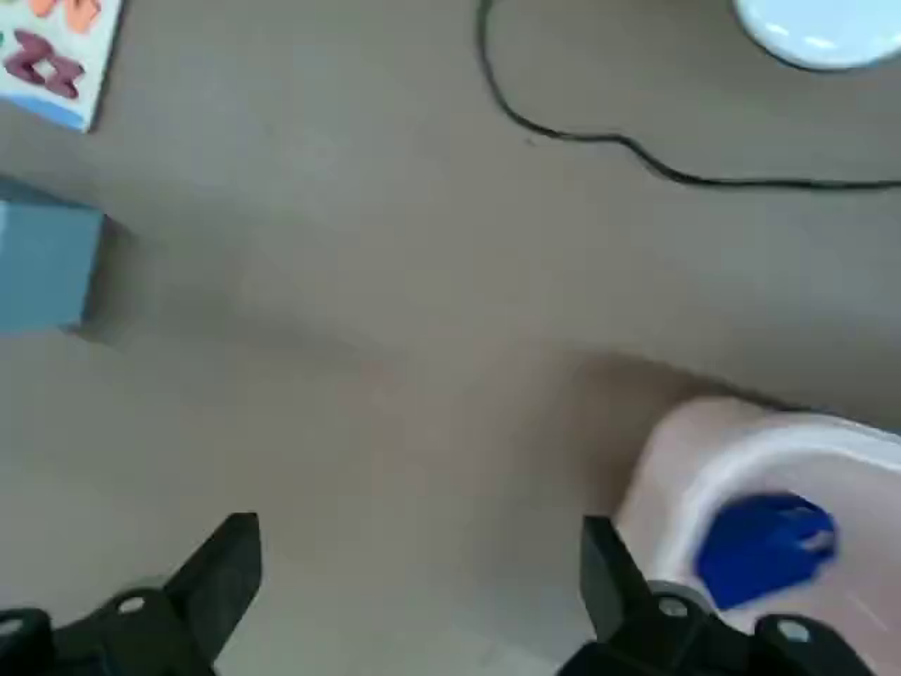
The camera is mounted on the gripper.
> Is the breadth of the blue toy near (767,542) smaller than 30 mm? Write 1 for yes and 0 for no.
0
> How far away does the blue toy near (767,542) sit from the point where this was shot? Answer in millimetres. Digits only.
382
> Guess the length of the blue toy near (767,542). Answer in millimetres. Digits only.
102
